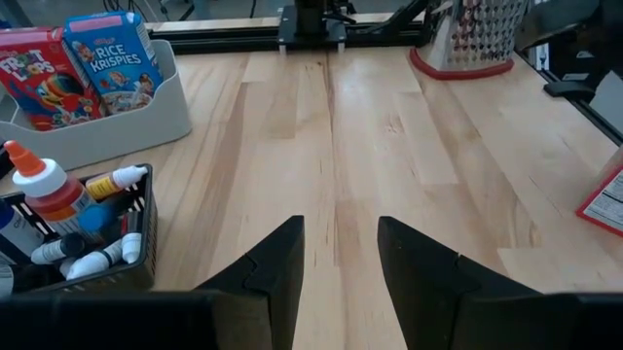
### Bucketing x into two bins where bin 0 is the left half, which does the part of the small black bin @ (136, 258) fall in, column 0 or column 1?
column 0

### To push the orange-capped bottle @ (44, 185) aside, should the gripper travel along the left or right part of the frame?
left

